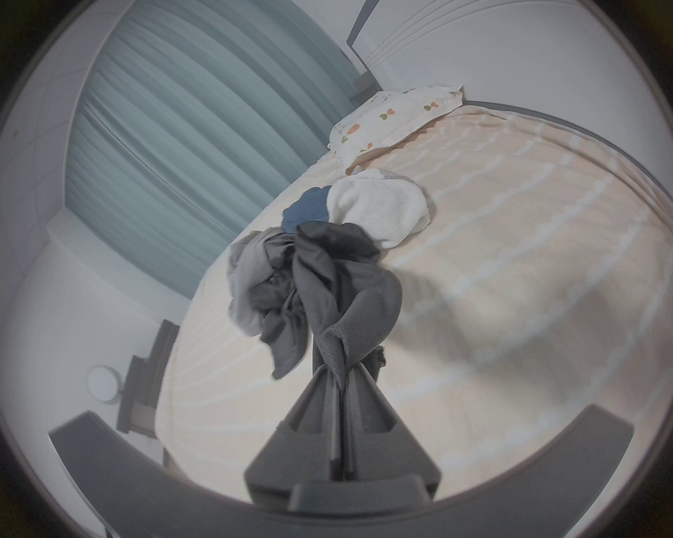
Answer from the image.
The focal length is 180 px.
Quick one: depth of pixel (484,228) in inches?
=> 7.2
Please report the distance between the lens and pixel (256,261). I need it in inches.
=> 12.6
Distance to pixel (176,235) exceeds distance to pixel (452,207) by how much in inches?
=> 52.3
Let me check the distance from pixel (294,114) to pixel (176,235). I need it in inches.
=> 67.1
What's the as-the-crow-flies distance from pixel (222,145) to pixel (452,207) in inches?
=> 62.7
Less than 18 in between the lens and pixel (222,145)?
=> No
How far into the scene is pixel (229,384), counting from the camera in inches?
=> 13.5
